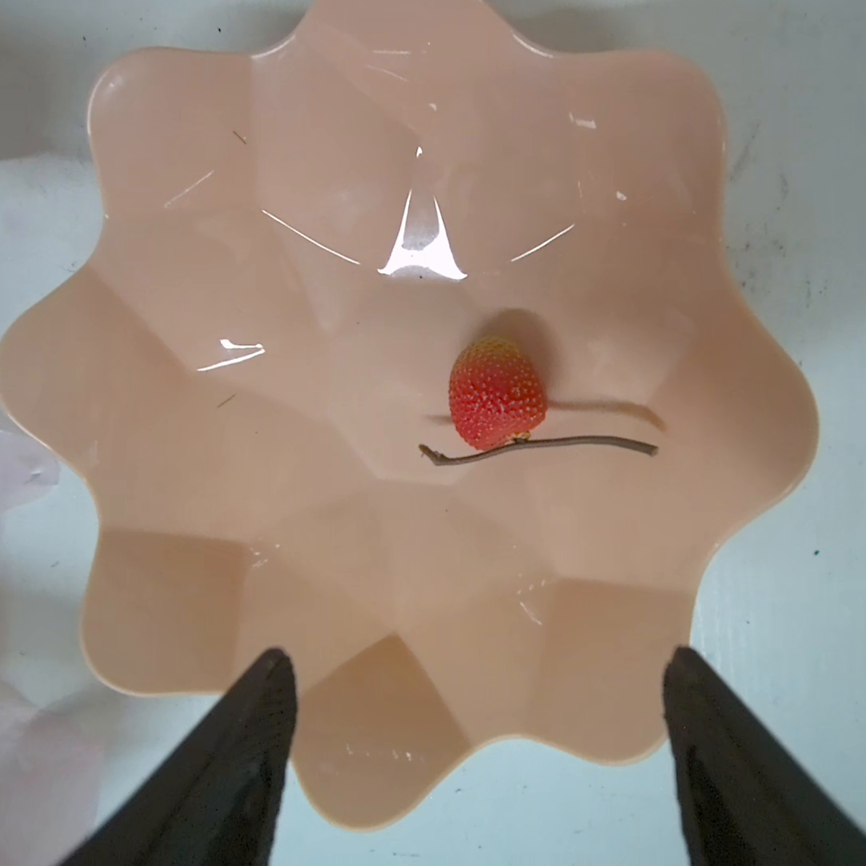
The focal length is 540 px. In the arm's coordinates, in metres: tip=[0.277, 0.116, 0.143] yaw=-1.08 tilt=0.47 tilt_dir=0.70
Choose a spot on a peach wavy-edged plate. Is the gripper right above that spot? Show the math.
Peach wavy-edged plate: at (274, 237)
Where the gripper would land: (503, 508)
Offset right in the picture ≈ -0.095 m
Offset up in the picture ≈ 0.104 m
Picture right, in the arm's axes = (cos(yaw), sin(yaw)) = (cos(-1.08), sin(-1.08)) = (0.471, -0.882)
Picture up, in the arm's axes = (-sin(yaw), cos(yaw)) = (0.882, 0.471)
Move = offset right × picture right + offset up × picture up = -0.095 × (0.471, -0.882) + 0.104 × (0.882, 0.471) = (0.047, 0.133) m
New position = tip + move = (0.277, 0.116) + (0.047, 0.133) = (0.324, 0.249) m
Length of the move = √(0.047² + 0.133²) = 0.141 m
Lined up (within 0.02 m)? 0.141 ≥ 0.02, so no
